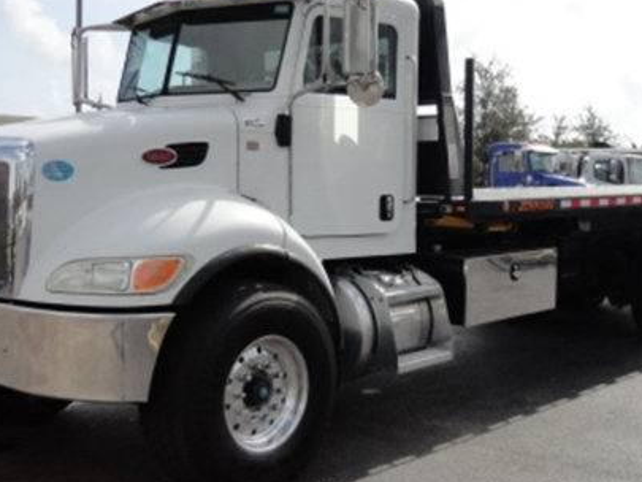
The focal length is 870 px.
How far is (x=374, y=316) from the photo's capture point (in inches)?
206

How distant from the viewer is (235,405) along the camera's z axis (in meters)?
4.40

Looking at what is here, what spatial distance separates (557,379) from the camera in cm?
703

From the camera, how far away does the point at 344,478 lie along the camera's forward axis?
15.4 feet

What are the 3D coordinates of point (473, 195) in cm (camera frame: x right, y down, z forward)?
(108, -32, 613)

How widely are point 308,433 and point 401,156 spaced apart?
78.3 inches

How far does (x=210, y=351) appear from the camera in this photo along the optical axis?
4.13 m

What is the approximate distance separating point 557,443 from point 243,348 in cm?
221

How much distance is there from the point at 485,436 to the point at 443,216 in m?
1.50

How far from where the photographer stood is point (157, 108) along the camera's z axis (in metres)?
5.25

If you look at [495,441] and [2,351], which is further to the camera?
[495,441]

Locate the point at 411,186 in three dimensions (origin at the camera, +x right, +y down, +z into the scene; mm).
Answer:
(605, -366, 5785)

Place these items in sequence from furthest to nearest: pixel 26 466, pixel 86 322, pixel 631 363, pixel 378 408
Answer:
1. pixel 631 363
2. pixel 378 408
3. pixel 26 466
4. pixel 86 322

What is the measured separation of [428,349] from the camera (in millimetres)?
5657

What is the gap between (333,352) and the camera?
15.7 feet

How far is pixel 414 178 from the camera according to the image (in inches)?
229

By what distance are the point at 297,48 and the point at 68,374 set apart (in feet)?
7.47

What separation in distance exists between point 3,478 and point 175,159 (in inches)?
76.5

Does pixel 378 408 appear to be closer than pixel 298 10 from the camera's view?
No

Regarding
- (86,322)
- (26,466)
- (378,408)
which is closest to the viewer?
(86,322)

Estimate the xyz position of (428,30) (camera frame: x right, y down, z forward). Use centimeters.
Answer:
(74, -145, 596)

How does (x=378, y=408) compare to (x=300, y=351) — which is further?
(x=378, y=408)

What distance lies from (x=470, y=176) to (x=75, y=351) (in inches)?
122
